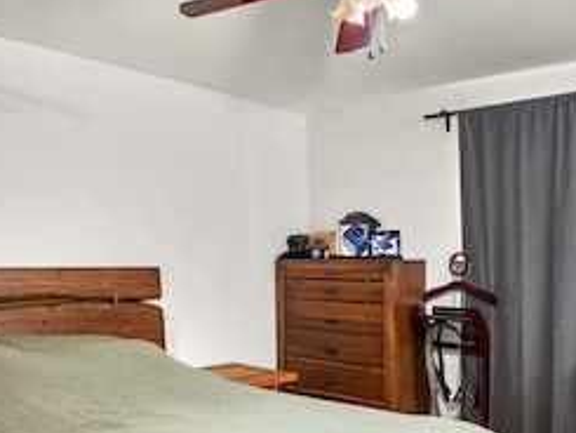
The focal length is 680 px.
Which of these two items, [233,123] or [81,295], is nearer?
[81,295]

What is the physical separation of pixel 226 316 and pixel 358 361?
0.95 meters

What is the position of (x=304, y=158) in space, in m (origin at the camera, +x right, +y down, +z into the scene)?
(0.08, -0.45, 5.74)

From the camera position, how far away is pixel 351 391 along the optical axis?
4906mm

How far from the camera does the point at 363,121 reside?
18.0 feet

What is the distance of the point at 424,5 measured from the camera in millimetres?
3514

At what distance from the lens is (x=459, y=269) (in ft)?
16.2

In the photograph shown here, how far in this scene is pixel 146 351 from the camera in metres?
3.47

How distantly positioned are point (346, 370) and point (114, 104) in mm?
2433

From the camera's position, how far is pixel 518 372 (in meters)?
4.72

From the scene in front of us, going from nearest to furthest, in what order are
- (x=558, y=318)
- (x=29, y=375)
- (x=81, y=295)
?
(x=29, y=375) < (x=81, y=295) < (x=558, y=318)

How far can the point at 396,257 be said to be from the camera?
16.9 ft

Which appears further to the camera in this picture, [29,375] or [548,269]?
[548,269]

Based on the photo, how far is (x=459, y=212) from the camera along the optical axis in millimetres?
5086

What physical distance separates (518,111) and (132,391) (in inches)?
123

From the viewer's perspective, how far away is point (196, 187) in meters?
4.75

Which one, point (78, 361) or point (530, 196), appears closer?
point (78, 361)

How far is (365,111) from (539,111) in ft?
3.98

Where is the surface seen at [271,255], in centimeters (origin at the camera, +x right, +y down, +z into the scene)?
(-16, 31, 535)

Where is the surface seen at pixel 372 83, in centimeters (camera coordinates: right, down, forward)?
(52, -88, 493)

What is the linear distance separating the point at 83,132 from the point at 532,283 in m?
2.94

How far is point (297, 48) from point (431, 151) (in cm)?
161

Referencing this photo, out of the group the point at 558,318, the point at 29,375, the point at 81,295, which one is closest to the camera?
the point at 29,375
